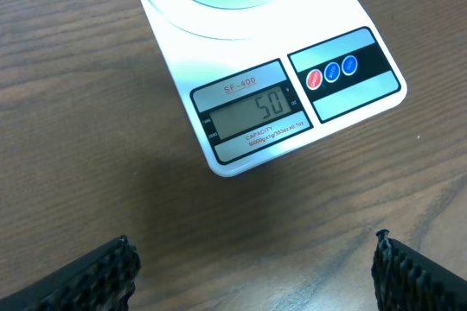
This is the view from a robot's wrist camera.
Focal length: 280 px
### How much up-down offset separates the scale at [285, 72] from the TCP's approach line in the tool frame, in m? No need to be exact. Answer in JSON. Use signs: + is up.
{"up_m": 0.04}

### How far does the arm still need to advance before the fingertips are even with the scale at [285, 72], in m? No need to be exact. Answer in JSON.
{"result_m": 0.13}

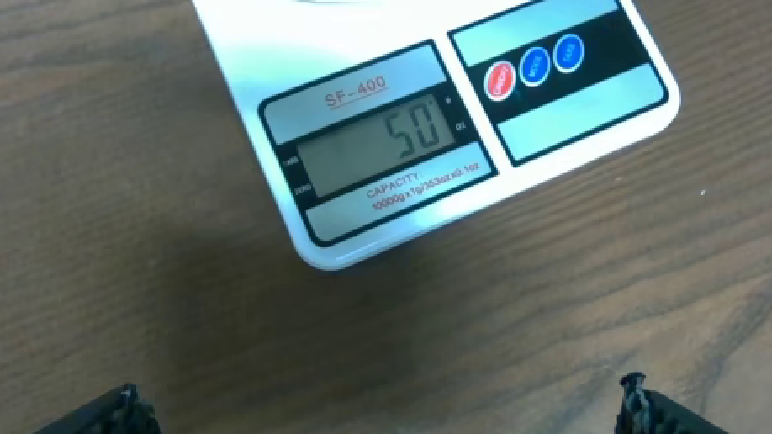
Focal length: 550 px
### How much up-down offset separates the scale at [444, 68] from the TCP's approach line in the tool frame, in m? No need to be exact. Answer in JSON. Count up as positive.
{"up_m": 0.04}

### How far does the arm still need to advance before the fingertips are even with the scale at [444, 68], in m? No need to be exact. Answer in JSON.
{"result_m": 0.13}

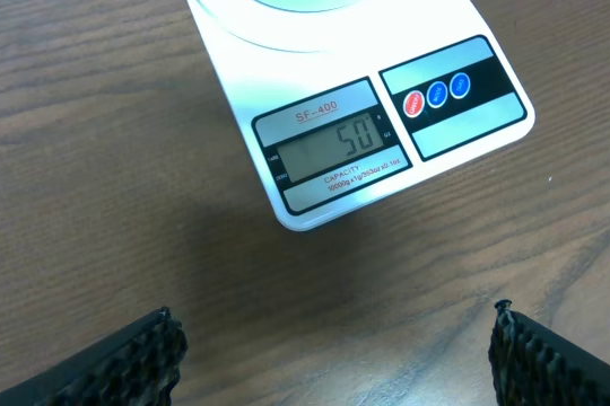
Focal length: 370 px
### How much up-down offset separates the scale at [376, 95] from the TCP's approach line in the tool frame, in m? No need to be exact. Answer in JSON. Count up as positive.
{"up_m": 0.04}

### How far does the arm still need to advance before the fingertips are even with the scale at [376, 95], in m? No need to be exact. Answer in JSON.
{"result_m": 0.13}

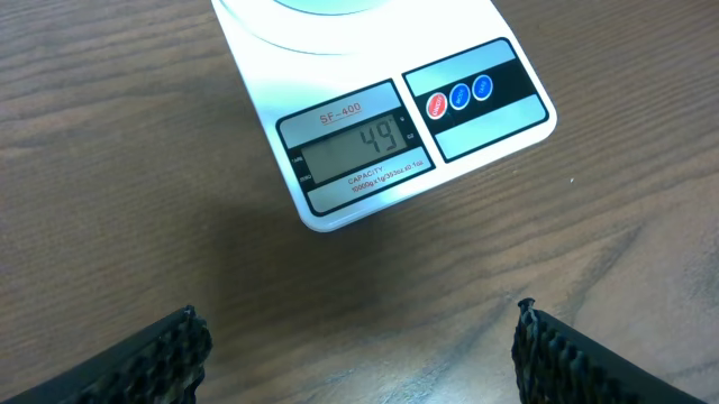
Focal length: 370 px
### How much up-down offset separates the scale at [398, 94] from the TCP's approach line in the tool frame, in m? No need to be exact. Answer in JSON. Positive means up.
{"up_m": 0.04}

### How far does the arm still need to advance before the fingertips are even with the scale at [398, 94], in m? No need to be exact. Answer in JSON.
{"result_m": 0.13}

